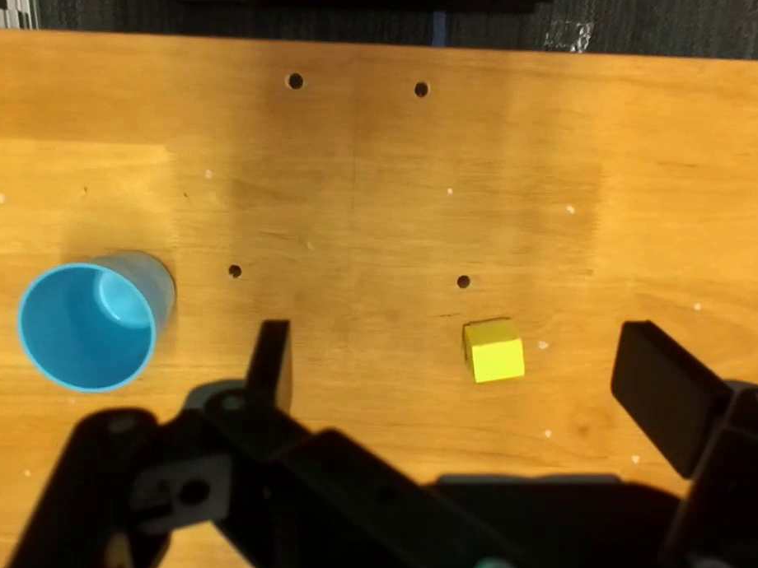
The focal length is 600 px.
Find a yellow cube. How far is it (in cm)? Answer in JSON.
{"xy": [492, 337], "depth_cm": 41.4}
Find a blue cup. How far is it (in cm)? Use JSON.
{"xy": [96, 304], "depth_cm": 43.2}
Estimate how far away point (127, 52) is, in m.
0.388
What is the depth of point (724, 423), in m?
0.103
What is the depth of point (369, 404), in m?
0.447
